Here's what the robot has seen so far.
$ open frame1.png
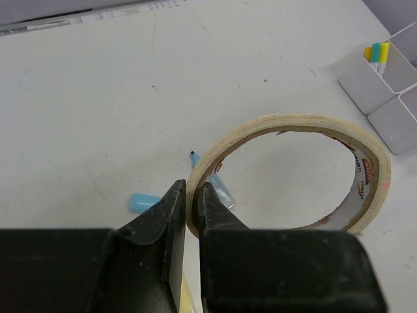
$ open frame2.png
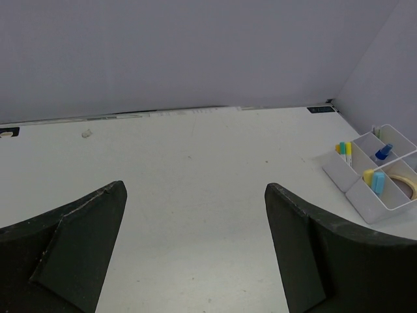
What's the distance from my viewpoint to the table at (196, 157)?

0.651 m

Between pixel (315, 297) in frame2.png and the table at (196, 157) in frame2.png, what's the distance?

0.574 m

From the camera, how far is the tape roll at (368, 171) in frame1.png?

0.126 m

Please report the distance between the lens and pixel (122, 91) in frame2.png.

0.695 m

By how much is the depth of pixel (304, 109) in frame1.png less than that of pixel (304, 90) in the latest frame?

0.431 m

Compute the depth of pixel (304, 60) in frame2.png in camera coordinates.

0.803 m

